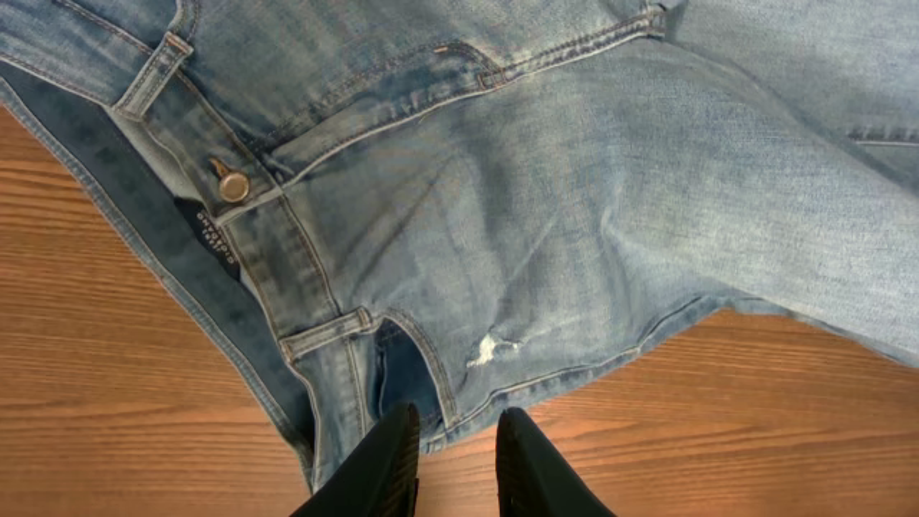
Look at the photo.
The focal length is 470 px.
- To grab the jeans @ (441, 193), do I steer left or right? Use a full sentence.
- Relative to my fingers, the jeans are on my left.
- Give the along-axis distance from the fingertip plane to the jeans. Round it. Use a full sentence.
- The jeans lie ahead of the gripper tips, along the gripper axis, by 20 cm.
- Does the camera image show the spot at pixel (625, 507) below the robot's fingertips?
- Yes.
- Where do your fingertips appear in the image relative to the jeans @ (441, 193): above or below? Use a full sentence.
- In the image, the fingertips are below the jeans @ (441, 193).
